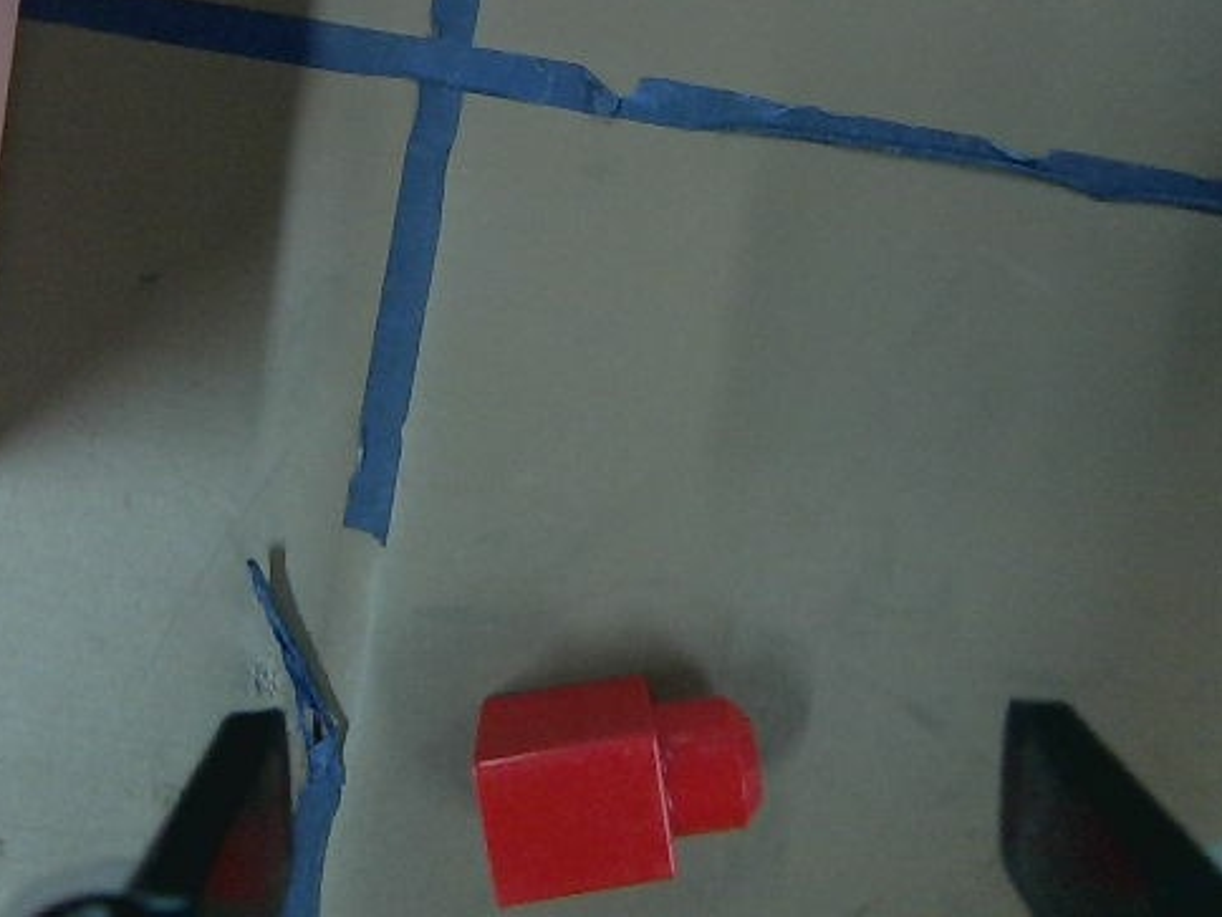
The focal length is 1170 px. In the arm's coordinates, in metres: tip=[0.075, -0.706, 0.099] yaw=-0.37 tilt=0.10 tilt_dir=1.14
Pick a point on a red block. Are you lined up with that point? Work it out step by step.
Red block: pixel (594, 776)
Spot straight below the gripper: (606, 565)
Gap right in the picture ~ -0.004 m
Gap up in the picture ~ -0.035 m
Picture right, in the arm's axes = (cos(yaw), sin(yaw)) = (cos(-0.37), sin(-0.37)) = (0.932, -0.362)
Picture up, in the arm's axes = (-sin(yaw), cos(yaw)) = (0.362, 0.932)
Move = gap right * picture right + gap up * picture up = -0.004 * (0.932, -0.362) + (-0.035) * (0.362, 0.932) = (-0.016, -0.031) m
Target = tip + move = (0.075, -0.706) + (-0.016, -0.031) = (0.059, -0.737) m
Distance to move = sqrt((-0.016)**2 + (-0.031)**2) = 0.035 m
Lined up (within 0.02 m)? 0.035 >= 0.02, so no
